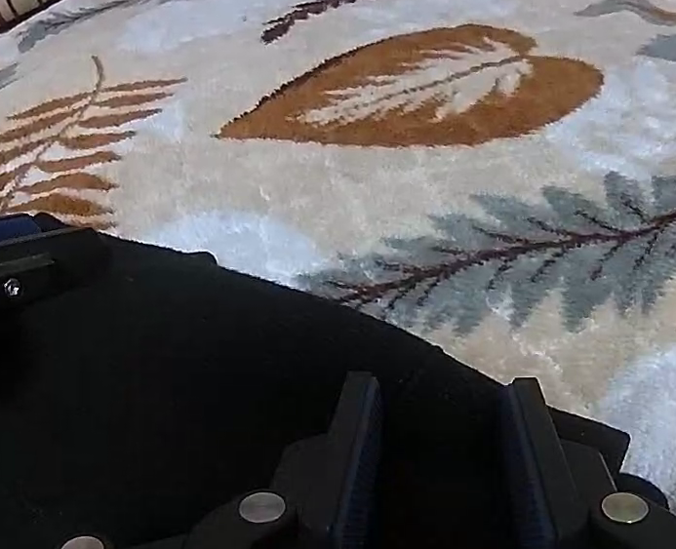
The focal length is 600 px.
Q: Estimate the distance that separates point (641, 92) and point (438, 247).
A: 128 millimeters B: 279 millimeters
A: A
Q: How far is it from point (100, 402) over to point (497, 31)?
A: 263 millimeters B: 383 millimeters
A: A
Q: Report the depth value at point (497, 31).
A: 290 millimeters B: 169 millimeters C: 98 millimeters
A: A
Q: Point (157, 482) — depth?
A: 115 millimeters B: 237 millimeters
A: A
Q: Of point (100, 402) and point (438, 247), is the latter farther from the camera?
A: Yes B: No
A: A
